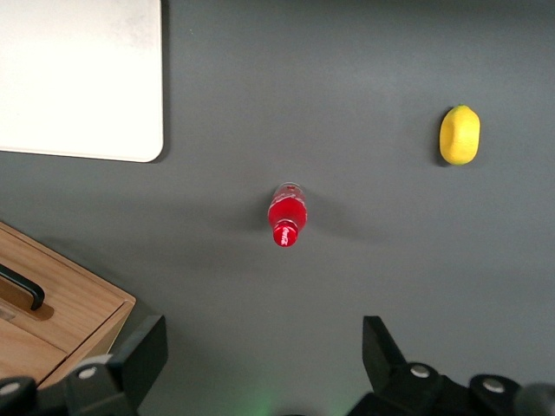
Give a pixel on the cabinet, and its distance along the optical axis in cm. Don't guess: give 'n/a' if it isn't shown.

<69, 303>, 52.4cm

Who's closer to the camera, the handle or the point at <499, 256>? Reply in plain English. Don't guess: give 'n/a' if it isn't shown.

Between the handle and the point at <499, 256>, the one that comes first in depth is the handle.

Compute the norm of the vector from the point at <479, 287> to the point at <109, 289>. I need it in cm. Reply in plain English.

Going straight from the point at <479, 287> to the point at <109, 289> covers 65.9cm.

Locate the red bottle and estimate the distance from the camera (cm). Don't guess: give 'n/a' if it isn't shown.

<287, 215>, 40.6cm

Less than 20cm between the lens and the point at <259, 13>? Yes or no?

No.

